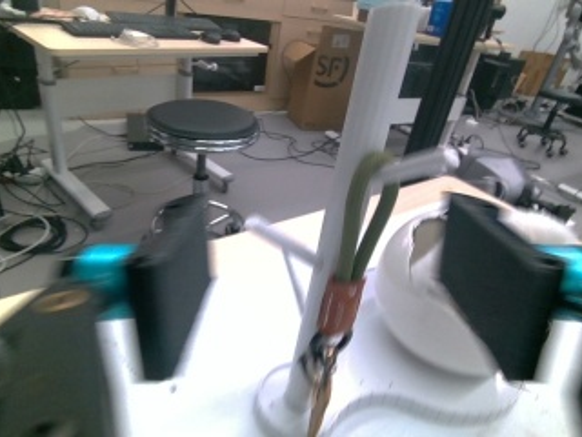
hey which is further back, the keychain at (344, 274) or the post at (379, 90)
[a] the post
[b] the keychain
b
